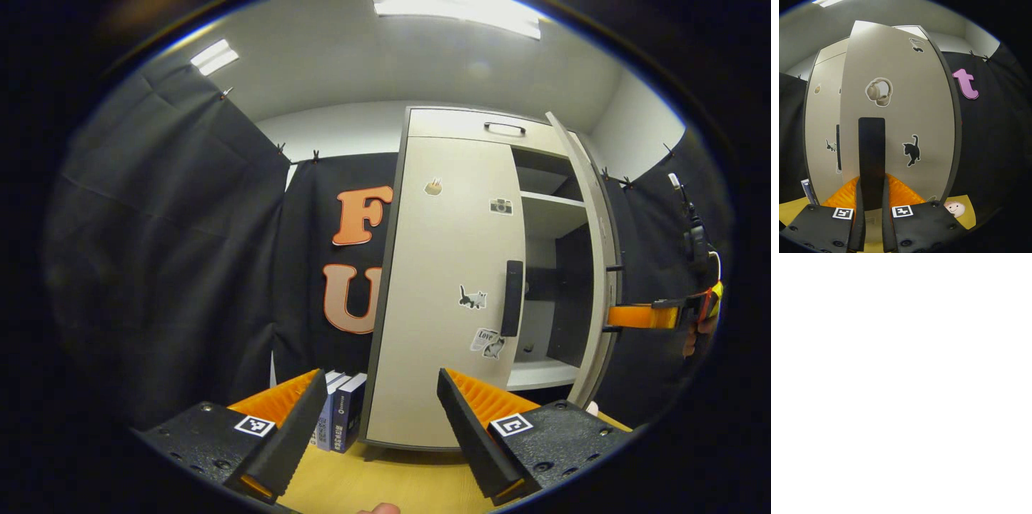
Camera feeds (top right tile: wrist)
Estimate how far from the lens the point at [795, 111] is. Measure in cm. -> 69.0 cm or so.
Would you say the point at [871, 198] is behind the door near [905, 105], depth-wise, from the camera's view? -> no
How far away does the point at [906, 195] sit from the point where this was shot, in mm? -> Approximately 88 mm.
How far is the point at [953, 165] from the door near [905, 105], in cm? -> Around 19.8 cm, point to point.
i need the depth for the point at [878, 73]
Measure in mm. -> About 169 mm.
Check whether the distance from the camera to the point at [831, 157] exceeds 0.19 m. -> yes
